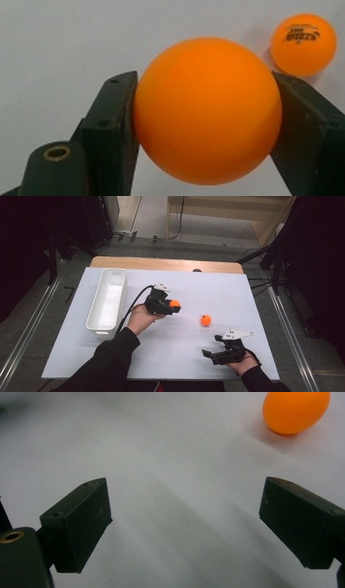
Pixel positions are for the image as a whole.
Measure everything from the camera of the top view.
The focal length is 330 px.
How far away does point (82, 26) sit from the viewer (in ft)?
0.660

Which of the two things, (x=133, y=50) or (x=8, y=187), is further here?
(x=133, y=50)

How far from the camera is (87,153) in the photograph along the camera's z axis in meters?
0.076

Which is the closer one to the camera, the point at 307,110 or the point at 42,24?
the point at 307,110

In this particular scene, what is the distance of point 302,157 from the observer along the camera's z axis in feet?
0.269

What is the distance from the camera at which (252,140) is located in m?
0.083

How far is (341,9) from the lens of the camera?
27.4 centimetres

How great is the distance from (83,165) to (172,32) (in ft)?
0.524

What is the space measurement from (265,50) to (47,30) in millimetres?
145

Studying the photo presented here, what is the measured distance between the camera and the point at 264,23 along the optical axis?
243 mm

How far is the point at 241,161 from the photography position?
0.084 m

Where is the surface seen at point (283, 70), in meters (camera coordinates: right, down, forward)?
(0.073, -0.018, 0.216)

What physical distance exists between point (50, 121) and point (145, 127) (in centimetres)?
9.9

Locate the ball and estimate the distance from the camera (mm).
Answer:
[208,110], 80 mm

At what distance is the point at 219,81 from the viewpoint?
0.082 m

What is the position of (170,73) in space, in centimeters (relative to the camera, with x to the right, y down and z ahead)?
(0.0, -0.7, 8.6)

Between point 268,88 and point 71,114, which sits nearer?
point 268,88
